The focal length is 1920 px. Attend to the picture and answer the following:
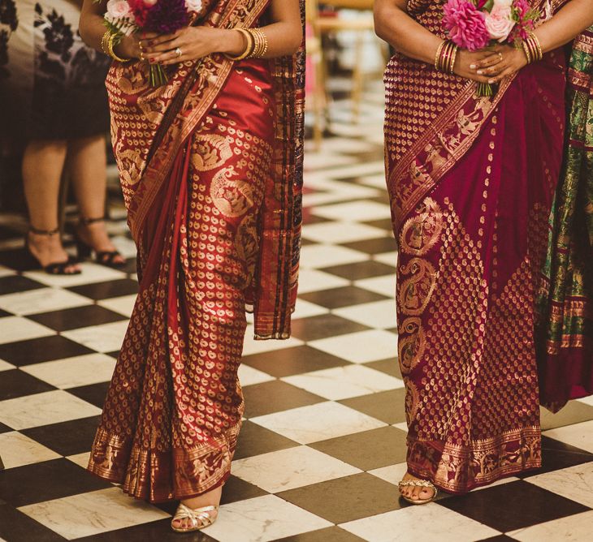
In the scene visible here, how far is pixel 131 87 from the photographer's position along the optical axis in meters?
4.41

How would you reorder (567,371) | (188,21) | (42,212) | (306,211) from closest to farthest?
(188,21) < (567,371) < (42,212) < (306,211)

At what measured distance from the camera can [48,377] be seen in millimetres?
6006

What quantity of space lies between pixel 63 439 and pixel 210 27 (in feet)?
4.72

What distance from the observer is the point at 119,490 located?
4.73m

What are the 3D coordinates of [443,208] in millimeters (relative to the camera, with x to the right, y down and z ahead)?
(348, -148, 4559)

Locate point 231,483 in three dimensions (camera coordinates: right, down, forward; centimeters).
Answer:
(-16, 53, 479)

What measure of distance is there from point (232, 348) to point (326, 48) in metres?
12.0

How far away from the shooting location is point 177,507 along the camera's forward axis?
4.53 metres

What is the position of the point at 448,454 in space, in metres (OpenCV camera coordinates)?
(0.37, 0.44, 4.63)

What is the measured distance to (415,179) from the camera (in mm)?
4597

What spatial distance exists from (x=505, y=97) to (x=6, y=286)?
11.7ft

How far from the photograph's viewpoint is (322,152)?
40.0 feet

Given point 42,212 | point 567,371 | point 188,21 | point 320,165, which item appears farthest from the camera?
point 320,165

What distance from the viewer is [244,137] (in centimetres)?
437

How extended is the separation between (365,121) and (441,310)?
9.49m

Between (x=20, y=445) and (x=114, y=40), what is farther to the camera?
(x=20, y=445)

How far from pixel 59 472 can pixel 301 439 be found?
2.32 ft

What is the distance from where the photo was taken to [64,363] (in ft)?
20.4

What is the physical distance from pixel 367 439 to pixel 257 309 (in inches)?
22.7

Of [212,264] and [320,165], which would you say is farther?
[320,165]

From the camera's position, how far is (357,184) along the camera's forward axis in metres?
10.7

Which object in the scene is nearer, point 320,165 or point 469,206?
point 469,206
